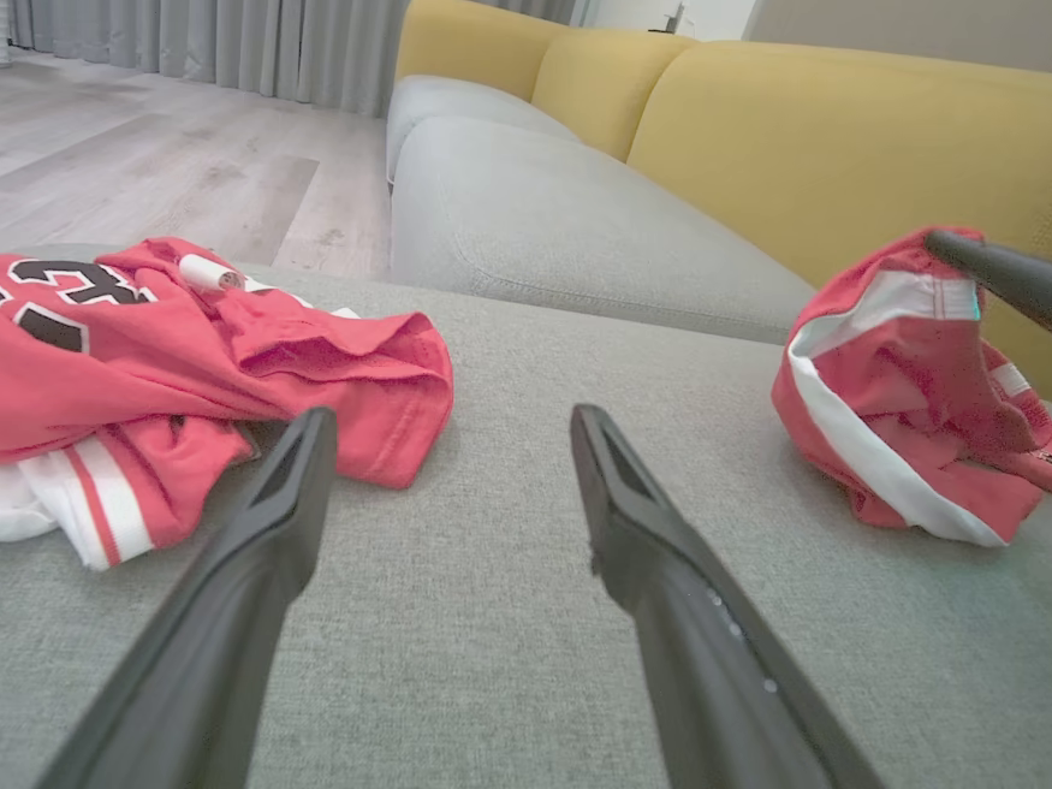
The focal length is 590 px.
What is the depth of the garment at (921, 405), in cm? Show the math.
True span ≈ 15.0 cm
Endpoints: (819, 293), (1024, 518)
Span in pixels = √((1024 − 819)² + (518 − 293)²) = 304 px
Distance = focal length × true span / span in pixels = 590 × 15.0 / 304 = 29.1 cm
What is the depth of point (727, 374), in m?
0.397
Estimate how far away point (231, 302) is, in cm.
23.6
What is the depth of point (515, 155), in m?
1.074
